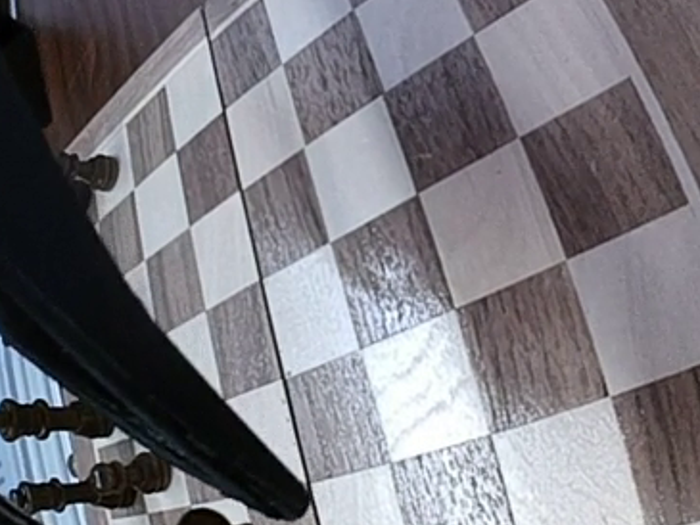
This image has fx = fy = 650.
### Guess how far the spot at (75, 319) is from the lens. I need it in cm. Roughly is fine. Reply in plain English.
From the viewpoint of this photo, the spot at (75, 319) is 7 cm away.

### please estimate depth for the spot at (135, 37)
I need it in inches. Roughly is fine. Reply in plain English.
The range from the camera to the spot at (135, 37) is 12 in.

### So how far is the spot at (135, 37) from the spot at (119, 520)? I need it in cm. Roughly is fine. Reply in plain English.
The real-world distance between the spot at (135, 37) and the spot at (119, 520) is approximately 23 cm.

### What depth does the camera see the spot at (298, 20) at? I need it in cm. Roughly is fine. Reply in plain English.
The camera sees the spot at (298, 20) at a depth of 19 cm.

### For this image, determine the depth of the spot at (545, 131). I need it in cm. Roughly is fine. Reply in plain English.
Along the camera's viewing axis, the spot at (545, 131) is 14 cm out.

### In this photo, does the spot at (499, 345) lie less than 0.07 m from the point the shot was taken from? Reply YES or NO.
NO

